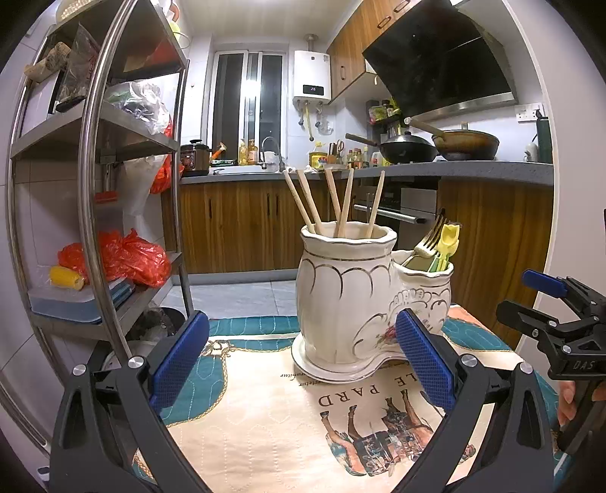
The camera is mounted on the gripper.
[request] From where the camera is, is pixel x=268, y=256 the more distant one compared to pixel x=350, y=418?
[reply] yep
[request] What depth would a depth sensor at the camera report for pixel x=380, y=89?
[reply] roughly 1406 millimeters
[request] Find the distance between pixel x=126, y=258 and the camera.
[reply] roughly 476 millimeters
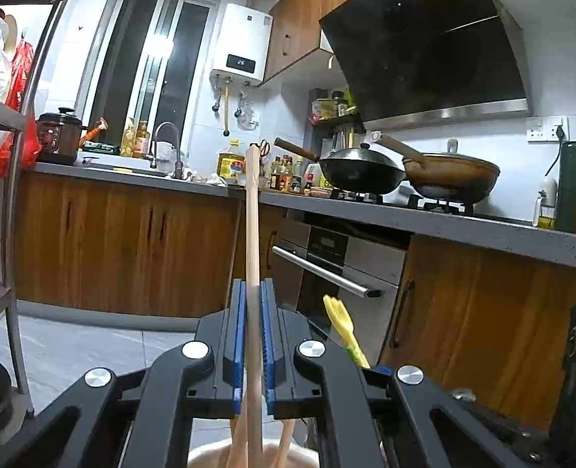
[request] From where the camera is, is pixel x=117, y=127 the more distant one compared to pixel x=317, y=319?
[reply] yep
[request] What depth would a depth sensor at the camera report for pixel x=175, y=330?
[reply] roughly 1503 millimeters
[request] Find the distance between pixel x=471, y=304 and the camera.
[reply] roughly 470 millimeters
